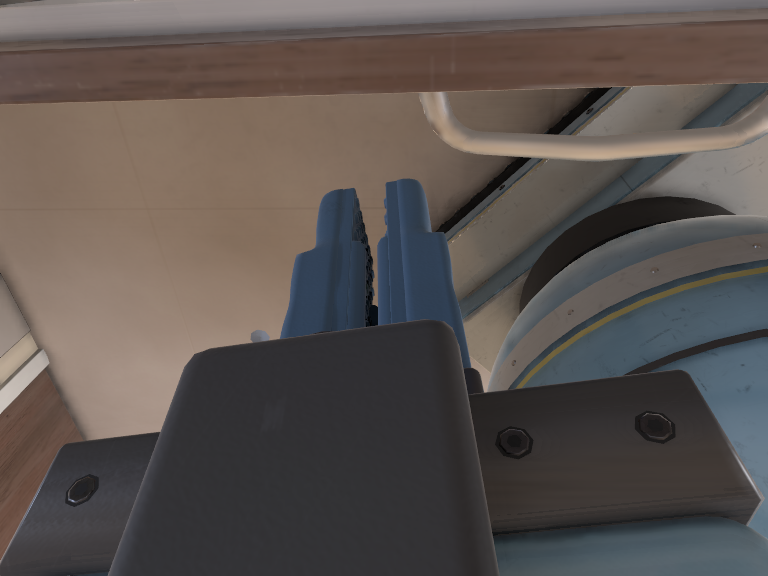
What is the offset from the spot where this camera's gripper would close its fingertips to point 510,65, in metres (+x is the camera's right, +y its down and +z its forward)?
(0.042, -0.051, 0.007)

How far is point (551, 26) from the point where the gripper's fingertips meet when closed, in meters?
0.083

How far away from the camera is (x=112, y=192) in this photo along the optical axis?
106.4 cm

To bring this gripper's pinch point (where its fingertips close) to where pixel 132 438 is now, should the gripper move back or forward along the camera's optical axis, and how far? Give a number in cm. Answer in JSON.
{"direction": "back", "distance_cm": 7.8}

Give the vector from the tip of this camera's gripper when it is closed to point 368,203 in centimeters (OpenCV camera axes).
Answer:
(-2.9, -14.8, 86.1)

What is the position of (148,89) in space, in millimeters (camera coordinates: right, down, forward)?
(-83, -70, 180)

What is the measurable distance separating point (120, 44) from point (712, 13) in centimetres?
19.9

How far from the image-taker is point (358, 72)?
0.170 m

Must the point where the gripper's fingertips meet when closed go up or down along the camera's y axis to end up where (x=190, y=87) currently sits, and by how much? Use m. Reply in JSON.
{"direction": "up", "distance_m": 0.050}

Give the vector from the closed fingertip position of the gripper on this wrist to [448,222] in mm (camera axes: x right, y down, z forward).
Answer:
(129, -109, 855)

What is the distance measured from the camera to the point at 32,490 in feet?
4.352

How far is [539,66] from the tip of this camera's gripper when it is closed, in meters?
0.072

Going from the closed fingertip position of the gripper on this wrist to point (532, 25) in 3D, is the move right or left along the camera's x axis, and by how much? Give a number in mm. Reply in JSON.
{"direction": "right", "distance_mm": 49}

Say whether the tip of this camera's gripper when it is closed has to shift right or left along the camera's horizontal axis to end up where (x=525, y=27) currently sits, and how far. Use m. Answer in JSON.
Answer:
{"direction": "right", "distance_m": 0.046}

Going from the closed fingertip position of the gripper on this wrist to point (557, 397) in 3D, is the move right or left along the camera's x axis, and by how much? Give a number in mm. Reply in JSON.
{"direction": "right", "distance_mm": 26}

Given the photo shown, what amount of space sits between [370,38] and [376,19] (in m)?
0.028

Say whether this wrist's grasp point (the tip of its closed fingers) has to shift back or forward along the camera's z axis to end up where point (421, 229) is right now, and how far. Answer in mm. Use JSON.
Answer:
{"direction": "back", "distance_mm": 31}

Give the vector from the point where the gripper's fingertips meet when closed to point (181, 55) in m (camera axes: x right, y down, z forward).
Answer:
(-0.066, -0.059, 0.016)

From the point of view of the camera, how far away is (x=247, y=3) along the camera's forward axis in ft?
0.617
